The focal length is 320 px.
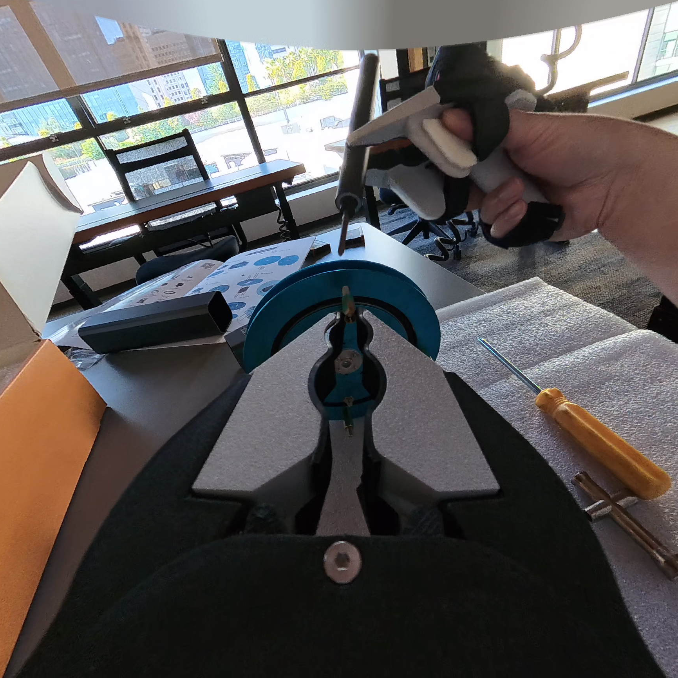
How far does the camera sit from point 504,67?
206 millimetres

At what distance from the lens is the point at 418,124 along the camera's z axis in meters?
0.20

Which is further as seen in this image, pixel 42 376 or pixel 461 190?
pixel 42 376

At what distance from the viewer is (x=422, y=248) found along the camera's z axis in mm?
2140

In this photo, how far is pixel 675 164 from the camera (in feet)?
0.59

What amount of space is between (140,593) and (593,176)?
11.30 inches

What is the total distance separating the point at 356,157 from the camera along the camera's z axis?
0.20 metres

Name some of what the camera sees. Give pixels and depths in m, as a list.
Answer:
- blue metal wheel (342, 288): 0.153 m
- dark rectangular tube (155, 324): 0.388 m
- orange-and-white box (29, 454): 0.222 m
- metal cross wrench (631, 532): 0.131 m
- grey table (147, 389): 0.341 m
- yellow-handled screwdriver (599, 442): 0.158 m

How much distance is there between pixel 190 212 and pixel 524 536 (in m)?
1.77

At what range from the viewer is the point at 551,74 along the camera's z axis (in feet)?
4.96

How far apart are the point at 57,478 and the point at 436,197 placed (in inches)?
13.57

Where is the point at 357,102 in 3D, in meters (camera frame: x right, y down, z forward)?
(0.014, -0.157, 0.211)

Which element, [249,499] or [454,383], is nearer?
[249,499]

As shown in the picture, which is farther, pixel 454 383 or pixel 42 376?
pixel 42 376

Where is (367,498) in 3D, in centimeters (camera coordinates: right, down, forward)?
(1.8, 9.3, 18.2)

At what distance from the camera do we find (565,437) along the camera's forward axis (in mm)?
178

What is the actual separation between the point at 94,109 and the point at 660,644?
3805 millimetres

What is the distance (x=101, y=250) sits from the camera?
1.26m
